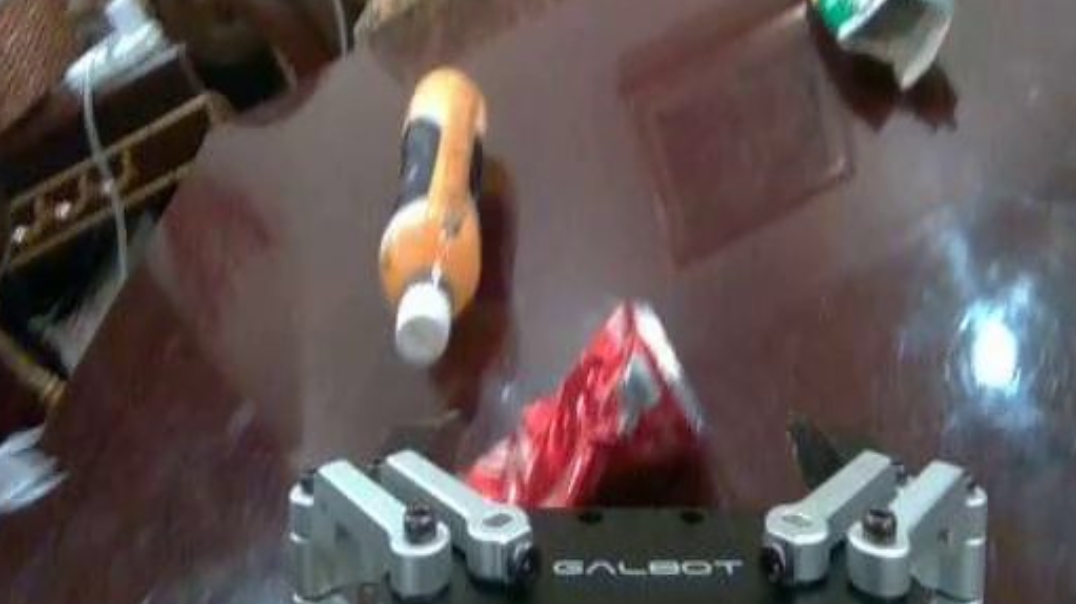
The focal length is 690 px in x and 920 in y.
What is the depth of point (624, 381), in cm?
28.3
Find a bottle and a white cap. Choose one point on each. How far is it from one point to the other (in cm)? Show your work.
Bottle: pixel (430, 238), depth: about 40.1 cm
White cap: pixel (426, 306), depth: about 38.1 cm
Gap in the image plane: about 2.7 cm
Depth gap = 40.1 - 38.1 = 2.0 cm
Distance = sqrt(gap in the image plane^2 + depth gap^2) = sqrt(2.7^2 + 2.0^2) = 3.4 cm
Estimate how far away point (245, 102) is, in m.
1.344
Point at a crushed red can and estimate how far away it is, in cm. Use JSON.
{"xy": [622, 415], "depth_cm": 28.1}
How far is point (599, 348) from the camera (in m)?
0.305
